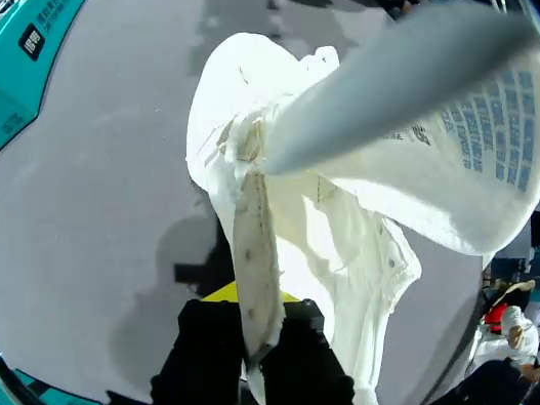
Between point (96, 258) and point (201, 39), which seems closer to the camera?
point (96, 258)

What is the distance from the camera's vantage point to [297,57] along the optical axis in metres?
0.199

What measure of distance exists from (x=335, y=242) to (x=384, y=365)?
0.181 m

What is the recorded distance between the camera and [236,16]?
197 millimetres

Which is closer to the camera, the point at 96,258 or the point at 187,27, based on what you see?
the point at 96,258

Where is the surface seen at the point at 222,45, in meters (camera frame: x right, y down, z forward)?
(-0.049, -0.170, 0.186)

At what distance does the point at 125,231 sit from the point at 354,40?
13.79 inches

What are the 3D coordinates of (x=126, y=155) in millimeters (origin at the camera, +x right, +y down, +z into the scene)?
(-131, -43, 164)

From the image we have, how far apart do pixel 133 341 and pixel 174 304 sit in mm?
69

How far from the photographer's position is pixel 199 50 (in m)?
0.185

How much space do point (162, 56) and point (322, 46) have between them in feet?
0.612

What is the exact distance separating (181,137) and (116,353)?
9.00 inches

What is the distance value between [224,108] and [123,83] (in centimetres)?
12.6

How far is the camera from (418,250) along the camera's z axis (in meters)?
0.196

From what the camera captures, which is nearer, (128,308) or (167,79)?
(128,308)

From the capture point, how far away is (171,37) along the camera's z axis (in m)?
0.182

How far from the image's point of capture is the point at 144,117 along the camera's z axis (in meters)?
0.169

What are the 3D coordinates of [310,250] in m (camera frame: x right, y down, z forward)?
(0.034, 0.040, 0.174)

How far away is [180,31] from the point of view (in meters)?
0.185

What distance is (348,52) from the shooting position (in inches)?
8.38

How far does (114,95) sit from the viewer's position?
0.545ft
